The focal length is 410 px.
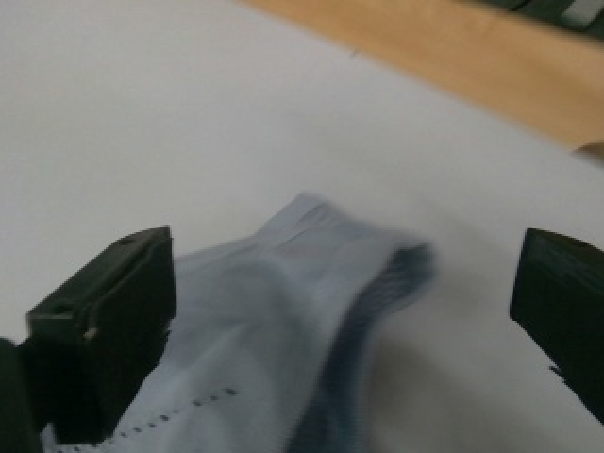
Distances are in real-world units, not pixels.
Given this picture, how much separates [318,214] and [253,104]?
0.093 m

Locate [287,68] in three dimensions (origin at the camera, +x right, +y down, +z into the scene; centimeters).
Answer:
(-0.8, -9.4, 24.3)

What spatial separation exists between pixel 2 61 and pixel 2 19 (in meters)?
0.051

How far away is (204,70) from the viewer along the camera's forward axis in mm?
252

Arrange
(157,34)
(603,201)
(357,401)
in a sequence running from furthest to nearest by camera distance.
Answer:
(157,34), (603,201), (357,401)

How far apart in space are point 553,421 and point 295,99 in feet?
0.622

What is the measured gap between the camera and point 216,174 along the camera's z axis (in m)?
0.212

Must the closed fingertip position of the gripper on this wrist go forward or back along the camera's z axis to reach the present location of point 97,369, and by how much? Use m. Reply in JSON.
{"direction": "back", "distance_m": 0.048}

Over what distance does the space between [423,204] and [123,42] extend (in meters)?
0.230

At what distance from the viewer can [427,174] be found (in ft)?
0.644

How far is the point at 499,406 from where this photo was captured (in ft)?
0.485

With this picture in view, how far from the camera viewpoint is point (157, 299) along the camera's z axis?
8.5 centimetres

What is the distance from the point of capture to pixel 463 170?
19.5 centimetres

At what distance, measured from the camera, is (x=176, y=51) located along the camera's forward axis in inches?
10.42

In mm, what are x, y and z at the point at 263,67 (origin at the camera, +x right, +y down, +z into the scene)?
(-23, -96, 246)

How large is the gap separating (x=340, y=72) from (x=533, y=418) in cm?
19.1

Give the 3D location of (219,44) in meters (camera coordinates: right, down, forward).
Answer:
(-0.053, -0.117, 0.262)

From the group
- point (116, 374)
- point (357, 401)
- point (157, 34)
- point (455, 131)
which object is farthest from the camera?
point (157, 34)

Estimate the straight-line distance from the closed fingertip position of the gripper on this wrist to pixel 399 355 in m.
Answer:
0.069

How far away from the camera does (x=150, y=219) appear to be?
0.204m

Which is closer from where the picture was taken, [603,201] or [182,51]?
[603,201]

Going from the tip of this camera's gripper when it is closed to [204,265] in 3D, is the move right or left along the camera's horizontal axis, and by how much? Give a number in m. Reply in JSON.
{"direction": "left", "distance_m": 0.051}

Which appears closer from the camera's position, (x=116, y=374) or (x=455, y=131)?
(x=116, y=374)

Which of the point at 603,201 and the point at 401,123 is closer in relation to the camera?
the point at 603,201

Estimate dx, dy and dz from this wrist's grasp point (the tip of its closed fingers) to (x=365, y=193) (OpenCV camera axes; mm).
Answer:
(22, -24, 83)

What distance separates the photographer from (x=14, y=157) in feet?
0.782

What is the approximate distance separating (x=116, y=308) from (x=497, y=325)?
0.144 metres
